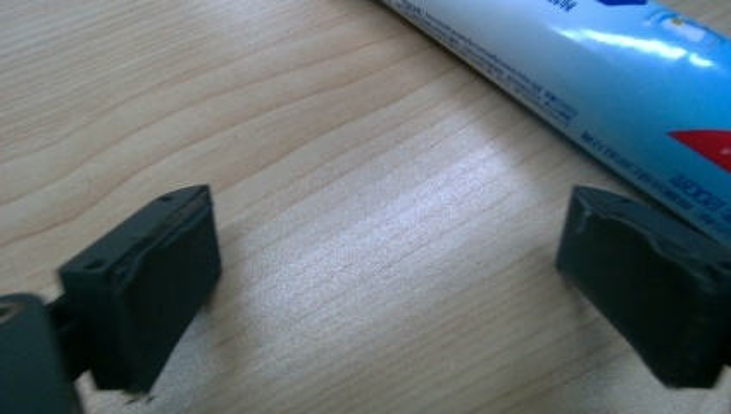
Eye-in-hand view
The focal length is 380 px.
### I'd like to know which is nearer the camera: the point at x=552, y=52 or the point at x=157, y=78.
point at x=552, y=52

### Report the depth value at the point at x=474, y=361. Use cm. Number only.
9.3

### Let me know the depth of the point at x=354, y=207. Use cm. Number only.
10.8

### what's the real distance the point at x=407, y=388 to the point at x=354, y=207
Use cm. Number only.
4.9

